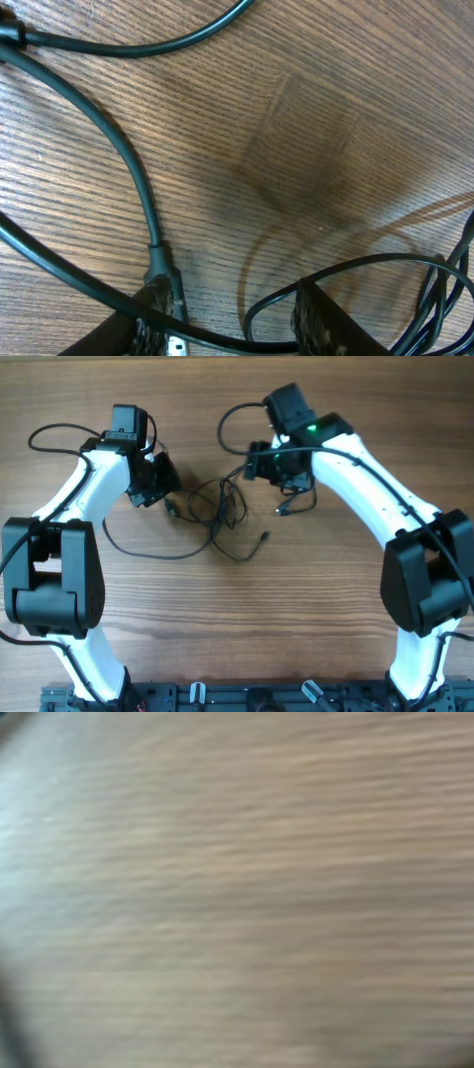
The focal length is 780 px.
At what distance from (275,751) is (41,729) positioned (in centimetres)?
5.0

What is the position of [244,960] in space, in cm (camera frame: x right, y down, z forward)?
(0.1, 1.5, 17.2)

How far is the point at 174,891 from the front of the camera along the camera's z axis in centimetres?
17.1

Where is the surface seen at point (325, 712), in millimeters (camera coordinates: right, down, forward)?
(16, -34, 161)

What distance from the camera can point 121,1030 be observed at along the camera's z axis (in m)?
0.18

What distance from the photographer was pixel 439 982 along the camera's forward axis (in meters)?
0.17

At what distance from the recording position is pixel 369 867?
0.17 metres

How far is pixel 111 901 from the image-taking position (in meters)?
0.17

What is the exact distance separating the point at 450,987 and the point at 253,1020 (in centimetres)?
4.0

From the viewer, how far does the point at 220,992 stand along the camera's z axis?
17.4 cm

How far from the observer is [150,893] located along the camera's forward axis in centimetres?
17.2

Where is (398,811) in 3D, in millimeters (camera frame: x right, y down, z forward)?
(30, -15, 163)

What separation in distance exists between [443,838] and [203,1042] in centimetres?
6.5

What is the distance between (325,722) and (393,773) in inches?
0.63

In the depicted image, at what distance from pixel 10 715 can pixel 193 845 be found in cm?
5.0

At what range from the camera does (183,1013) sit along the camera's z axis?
0.18 meters

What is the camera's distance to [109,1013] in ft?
0.58

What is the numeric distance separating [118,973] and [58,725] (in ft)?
0.18
